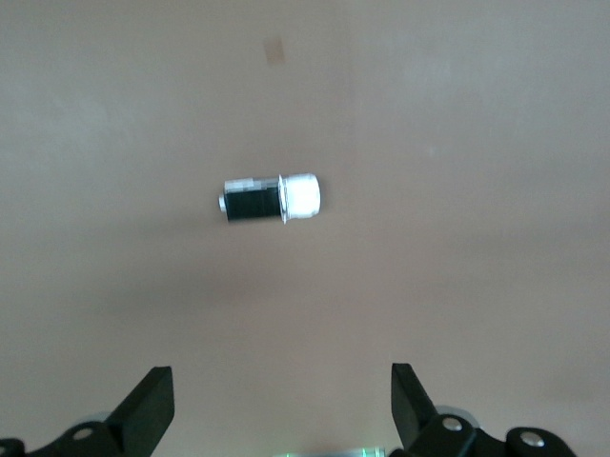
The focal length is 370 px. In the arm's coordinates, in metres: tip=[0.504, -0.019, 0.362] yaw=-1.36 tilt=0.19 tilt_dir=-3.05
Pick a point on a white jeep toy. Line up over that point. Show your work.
White jeep toy: at (271, 198)
Spot straight below the gripper: (305, 208)
Error right in the picture ~ -0.046 m
Error up in the picture ~ 0.016 m
Picture right, in the arm's axes = (cos(yaw), sin(yaw)) = (cos(-1.36), sin(-1.36)) = (0.209, -0.978)
Picture up, in the arm's axes = (-sin(yaw), cos(yaw)) = (0.978, 0.209)
Move = error right * picture right + error up * picture up = -0.046 * (0.209, -0.978) + 0.016 * (0.978, 0.209) = (0.006, 0.048) m
Target = tip + move = (0.504, -0.019) + (0.006, 0.048) = (0.510, 0.029) m
Length of the move = sqrt(0.006**2 + 0.048**2) = 0.048 m
Lined up to begin with (within 0.02 m)? 0.048 >= 0.02, so no
